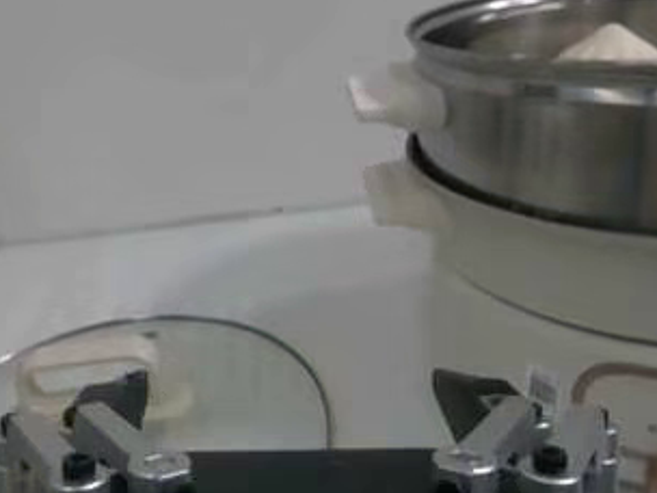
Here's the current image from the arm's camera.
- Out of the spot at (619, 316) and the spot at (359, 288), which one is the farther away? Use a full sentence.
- Between the spot at (619, 316) and the spot at (359, 288), the more distant from the lens is the spot at (359, 288).
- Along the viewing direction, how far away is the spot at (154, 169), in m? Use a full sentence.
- In this image, the depth of the spot at (154, 169) is roughly 0.710 m.
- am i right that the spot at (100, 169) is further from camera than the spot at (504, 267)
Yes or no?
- Yes.
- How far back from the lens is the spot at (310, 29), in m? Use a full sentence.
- From the lens, the spot at (310, 29) is about 0.668 m away.
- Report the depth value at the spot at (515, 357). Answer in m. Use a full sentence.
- Measured from the camera, the spot at (515, 357) is 0.384 m away.
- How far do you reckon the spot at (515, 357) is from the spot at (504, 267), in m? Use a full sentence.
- From the spot at (515, 357) to the spot at (504, 267) it is 0.051 m.
